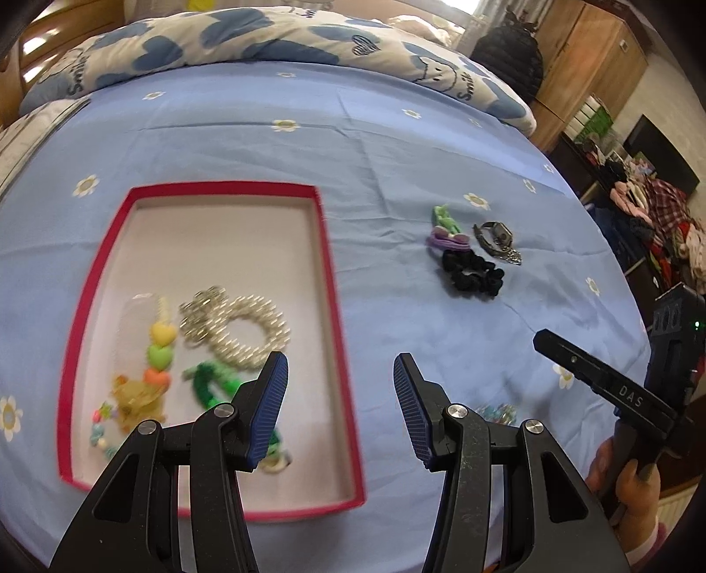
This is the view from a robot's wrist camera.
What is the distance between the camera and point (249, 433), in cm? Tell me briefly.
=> The estimated depth of point (249, 433) from the camera is 6.9 centimeters.
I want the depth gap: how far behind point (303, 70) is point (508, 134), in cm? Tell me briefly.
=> Relative to point (303, 70), point (508, 134) is further back by 19.1 centimeters.
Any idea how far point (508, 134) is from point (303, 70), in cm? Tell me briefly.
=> From point (508, 134) to point (303, 70) it is 73.9 centimeters.
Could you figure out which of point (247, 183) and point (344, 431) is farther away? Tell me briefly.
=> Of point (247, 183) and point (344, 431), the one with the larger depth is point (247, 183).
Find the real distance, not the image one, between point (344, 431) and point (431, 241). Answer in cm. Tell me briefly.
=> The straight-line distance between point (344, 431) and point (431, 241) is 22.5 centimeters.
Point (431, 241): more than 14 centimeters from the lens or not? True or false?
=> True
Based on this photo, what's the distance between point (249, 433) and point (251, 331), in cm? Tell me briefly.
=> The actual distance between point (249, 433) and point (251, 331) is close to 13.6 centimeters.
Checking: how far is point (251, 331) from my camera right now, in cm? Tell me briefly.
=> The distance between the lens and point (251, 331) is 19.9 centimeters.
